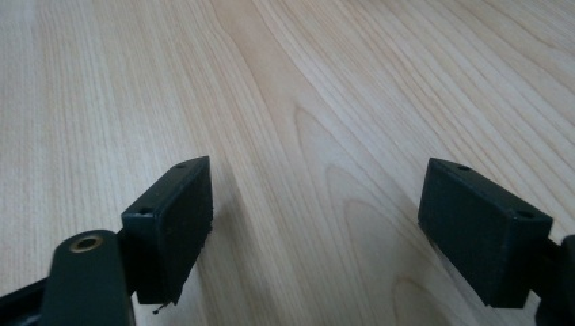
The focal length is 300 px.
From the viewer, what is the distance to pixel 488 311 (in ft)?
0.294

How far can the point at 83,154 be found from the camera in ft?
0.394

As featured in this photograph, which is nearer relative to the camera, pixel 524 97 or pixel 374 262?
pixel 374 262

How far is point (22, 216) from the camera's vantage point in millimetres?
108

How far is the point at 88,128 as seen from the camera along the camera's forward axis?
126mm

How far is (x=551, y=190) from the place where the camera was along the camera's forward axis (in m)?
0.108

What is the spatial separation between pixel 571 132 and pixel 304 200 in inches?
4.47

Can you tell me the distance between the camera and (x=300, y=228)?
0.103 metres

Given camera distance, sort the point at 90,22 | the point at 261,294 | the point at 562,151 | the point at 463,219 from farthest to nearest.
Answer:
1. the point at 90,22
2. the point at 562,151
3. the point at 261,294
4. the point at 463,219

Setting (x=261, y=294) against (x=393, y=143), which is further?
(x=393, y=143)

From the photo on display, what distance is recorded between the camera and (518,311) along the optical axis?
0.078 meters

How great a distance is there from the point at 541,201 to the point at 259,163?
4.10 inches

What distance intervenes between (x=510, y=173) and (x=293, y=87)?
0.307 feet

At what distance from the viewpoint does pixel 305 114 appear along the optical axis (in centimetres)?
12.7

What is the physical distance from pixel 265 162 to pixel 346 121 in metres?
0.039

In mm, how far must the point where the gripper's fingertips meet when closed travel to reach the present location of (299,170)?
6

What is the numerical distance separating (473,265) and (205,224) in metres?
0.075

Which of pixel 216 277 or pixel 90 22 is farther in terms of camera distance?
pixel 90 22

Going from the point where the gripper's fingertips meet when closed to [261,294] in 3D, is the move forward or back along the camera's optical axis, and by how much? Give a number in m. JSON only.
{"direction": "back", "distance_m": 0.019}

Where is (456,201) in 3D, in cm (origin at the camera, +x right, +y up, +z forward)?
(4.3, -1.0, 7.5)

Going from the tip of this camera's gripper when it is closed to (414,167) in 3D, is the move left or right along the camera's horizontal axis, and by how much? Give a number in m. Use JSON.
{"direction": "right", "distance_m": 0.040}

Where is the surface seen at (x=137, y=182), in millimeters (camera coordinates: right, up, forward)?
(-58, -8, 113)

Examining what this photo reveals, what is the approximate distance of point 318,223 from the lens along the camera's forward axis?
10.4cm

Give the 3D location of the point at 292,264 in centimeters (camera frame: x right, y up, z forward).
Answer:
(0.2, -3.4, 9.8)

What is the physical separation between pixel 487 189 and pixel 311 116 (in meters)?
0.073

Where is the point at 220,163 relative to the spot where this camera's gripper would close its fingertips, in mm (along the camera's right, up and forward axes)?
(-35, 6, 4)

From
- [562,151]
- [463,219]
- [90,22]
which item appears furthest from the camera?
[90,22]
